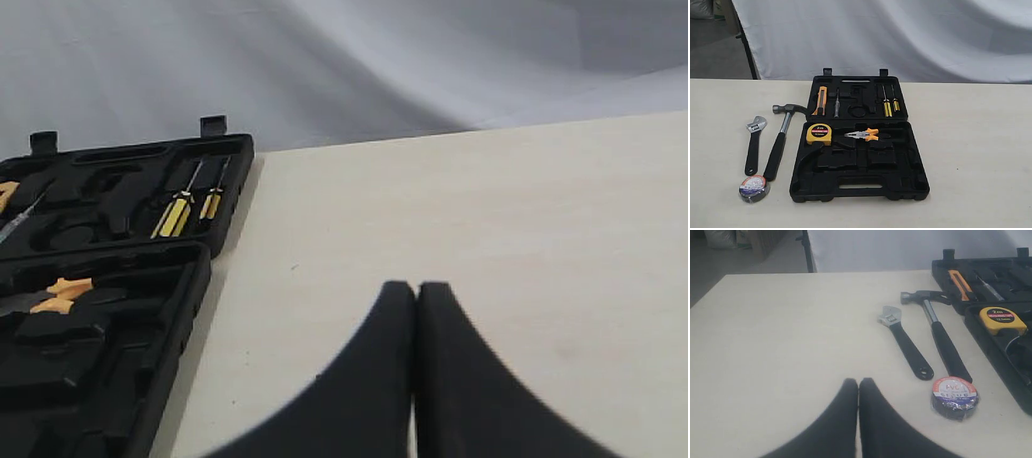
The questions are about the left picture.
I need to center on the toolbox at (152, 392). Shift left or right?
Left

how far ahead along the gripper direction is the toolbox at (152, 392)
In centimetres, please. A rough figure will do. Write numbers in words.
Nineteen centimetres

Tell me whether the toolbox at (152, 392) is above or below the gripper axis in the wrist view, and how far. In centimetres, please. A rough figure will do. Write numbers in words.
Down: seventeen centimetres

